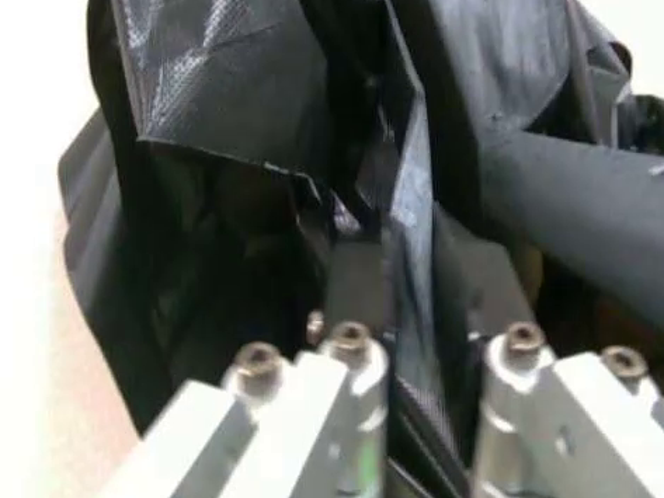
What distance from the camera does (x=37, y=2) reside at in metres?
0.22

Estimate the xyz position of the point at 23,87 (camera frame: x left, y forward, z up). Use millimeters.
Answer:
(147, 228, 58)

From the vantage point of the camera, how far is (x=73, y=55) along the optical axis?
233 millimetres

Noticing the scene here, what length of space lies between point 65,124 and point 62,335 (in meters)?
0.09

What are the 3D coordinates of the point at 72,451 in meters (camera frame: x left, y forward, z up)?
(0.145, 0.269, -0.085)

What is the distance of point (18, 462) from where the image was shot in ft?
0.85

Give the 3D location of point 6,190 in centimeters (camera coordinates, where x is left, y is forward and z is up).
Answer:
(15.8, 23.3, 2.2)

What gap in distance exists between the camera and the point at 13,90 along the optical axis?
22.6 centimetres

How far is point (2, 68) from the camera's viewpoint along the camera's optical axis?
8.78 inches

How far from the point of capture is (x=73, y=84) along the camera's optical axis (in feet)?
0.77

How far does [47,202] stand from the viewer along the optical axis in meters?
0.24

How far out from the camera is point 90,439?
0.27 metres

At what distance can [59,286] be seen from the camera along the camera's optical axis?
252mm
